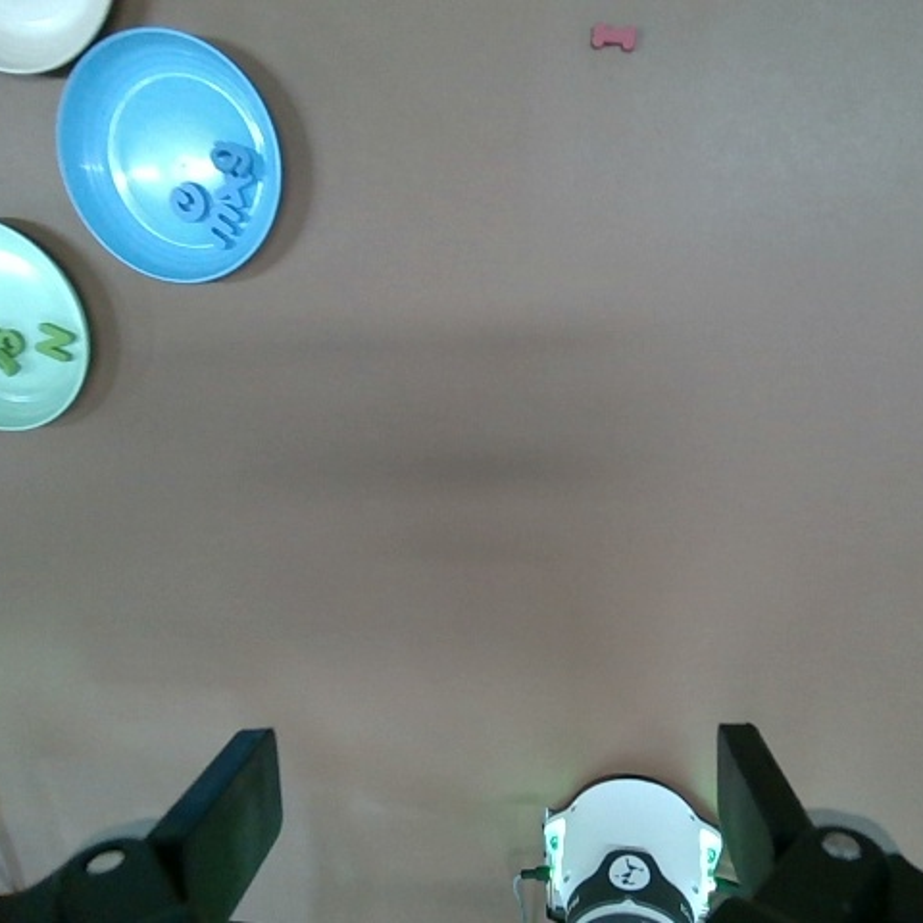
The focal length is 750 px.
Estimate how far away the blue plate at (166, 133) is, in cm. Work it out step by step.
Actual size ≈ 19.4 cm
Edge pixels: (58, 155), (279, 155)
Size in the image = 279 - 58 = 221 px
Distance = focal length * actual size / size in the image = 750 * 19.4 / 221 = 65.8 cm
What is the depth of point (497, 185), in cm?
61.3
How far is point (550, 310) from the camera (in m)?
0.639
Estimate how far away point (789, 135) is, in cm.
57.2
